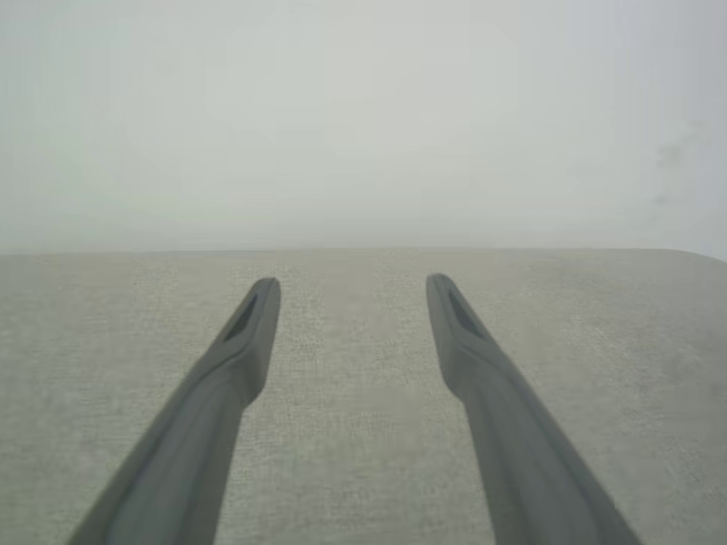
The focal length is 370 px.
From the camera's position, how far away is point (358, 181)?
574 millimetres

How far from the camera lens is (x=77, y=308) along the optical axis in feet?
1.000

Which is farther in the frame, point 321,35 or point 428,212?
point 428,212

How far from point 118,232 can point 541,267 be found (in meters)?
0.589

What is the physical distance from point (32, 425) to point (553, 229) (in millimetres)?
749

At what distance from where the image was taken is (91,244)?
0.558 meters

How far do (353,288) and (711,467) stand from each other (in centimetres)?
28.7

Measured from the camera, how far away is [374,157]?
560 mm

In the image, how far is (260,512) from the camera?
184 mm

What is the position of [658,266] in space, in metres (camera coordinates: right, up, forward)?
(0.382, 0.008, 0.466)

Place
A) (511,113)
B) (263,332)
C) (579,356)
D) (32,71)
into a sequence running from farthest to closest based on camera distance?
(511,113), (32,71), (579,356), (263,332)

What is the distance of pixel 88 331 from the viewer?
28.0 cm

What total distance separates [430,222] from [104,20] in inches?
20.38

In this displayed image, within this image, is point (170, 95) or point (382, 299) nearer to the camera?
point (382, 299)

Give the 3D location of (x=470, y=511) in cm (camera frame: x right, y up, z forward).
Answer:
(5.5, -12.3, 19.3)

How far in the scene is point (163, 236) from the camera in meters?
0.569

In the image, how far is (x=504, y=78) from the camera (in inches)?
20.89

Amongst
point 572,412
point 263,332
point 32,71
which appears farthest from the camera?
point 32,71

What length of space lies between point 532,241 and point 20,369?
722mm

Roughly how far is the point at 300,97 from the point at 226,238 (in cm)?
24.0

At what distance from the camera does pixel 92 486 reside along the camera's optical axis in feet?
0.611

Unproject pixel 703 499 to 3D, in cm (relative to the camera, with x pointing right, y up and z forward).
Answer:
(19.8, -13.3, 20.6)
